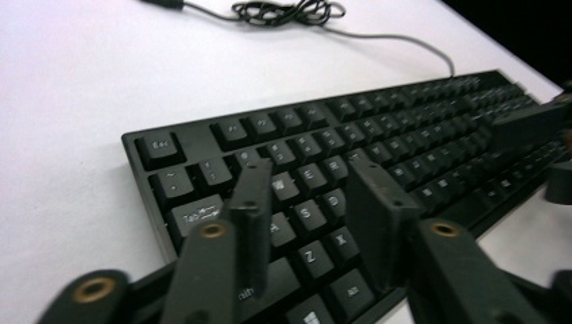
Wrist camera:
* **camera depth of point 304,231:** 139 mm
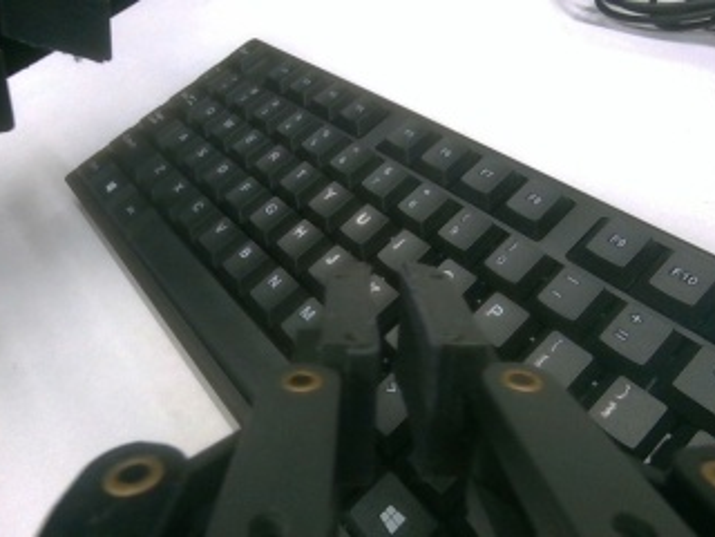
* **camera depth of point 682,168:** 180 mm
